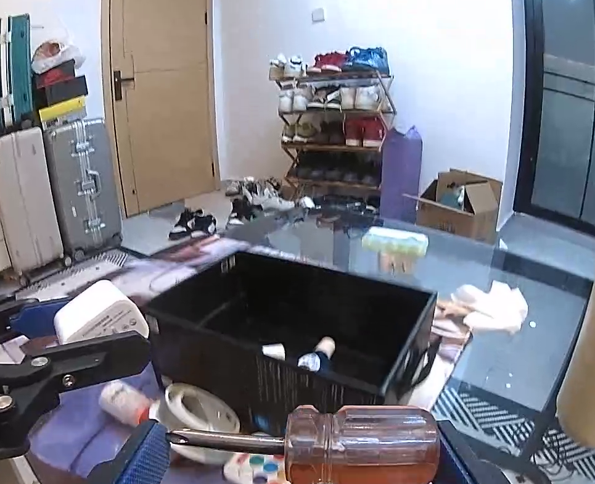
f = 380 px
Not the pixel distance, the real one: how far is the short screwdriver at (340, 446) from the wooden door at (161, 73)?

approx. 2882 mm

what is distance of the spot at pixel (307, 134) to the camera

approx. 2268 mm

hey which is further back, the small paint palette at (267, 471) or the black open bin at (279, 321)

the black open bin

Check which of the wooden door at (161, 73) and the small bottle at (318, 354) is farther from the camera.

the wooden door

At what distance from the camera does the short screwdriver at (340, 446) appear?

approx. 92 mm

Along the viewing direction, how far away is the spot at pixel (431, 189)?

approx. 1802 mm

distance camera the spot at pixel (414, 457)

approx. 88 mm

Between the small bottle at (318, 354) and the black open bin at (279, 321), how far is it?

approx. 64 mm

